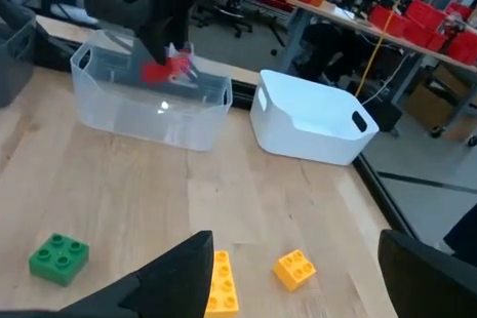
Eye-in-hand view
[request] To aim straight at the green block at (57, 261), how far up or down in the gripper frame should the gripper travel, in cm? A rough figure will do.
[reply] 8 cm down.
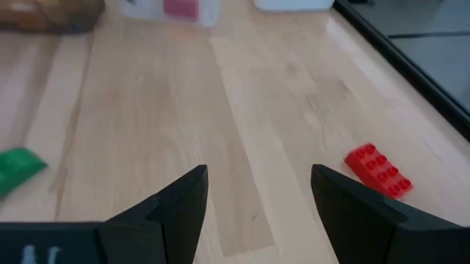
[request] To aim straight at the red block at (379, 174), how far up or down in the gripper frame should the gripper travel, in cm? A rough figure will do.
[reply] 7 cm down.
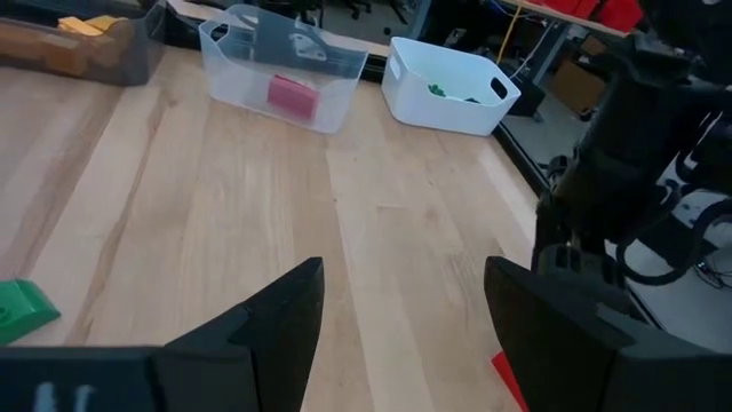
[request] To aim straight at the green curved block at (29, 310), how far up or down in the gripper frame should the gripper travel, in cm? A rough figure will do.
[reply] 7 cm down.
